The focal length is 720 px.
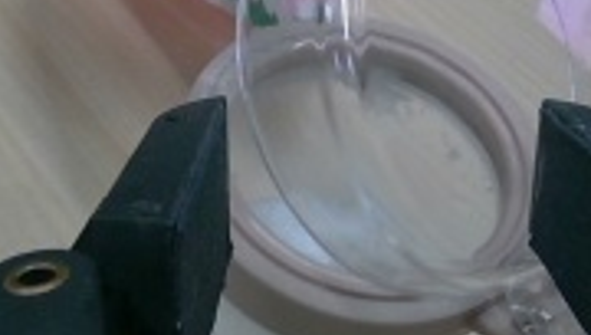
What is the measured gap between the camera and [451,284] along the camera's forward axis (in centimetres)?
13.0

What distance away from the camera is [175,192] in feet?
0.25

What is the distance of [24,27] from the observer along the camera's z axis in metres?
0.28

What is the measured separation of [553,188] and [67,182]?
185 millimetres

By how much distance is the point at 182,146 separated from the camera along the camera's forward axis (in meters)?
0.09

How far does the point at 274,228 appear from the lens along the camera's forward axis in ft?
0.46

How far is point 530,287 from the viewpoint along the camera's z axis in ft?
0.40

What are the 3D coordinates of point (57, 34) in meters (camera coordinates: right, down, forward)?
(-0.092, -0.052, 0.277)

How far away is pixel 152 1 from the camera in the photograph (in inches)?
11.68

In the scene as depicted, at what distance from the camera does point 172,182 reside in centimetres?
7.9

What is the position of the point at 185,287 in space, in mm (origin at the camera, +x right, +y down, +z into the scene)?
(-11, 12, 74)

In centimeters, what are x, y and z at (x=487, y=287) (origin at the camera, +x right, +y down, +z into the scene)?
(3.5, 2.1, 13.0)

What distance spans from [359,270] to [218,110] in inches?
1.93

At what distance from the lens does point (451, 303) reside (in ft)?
0.44
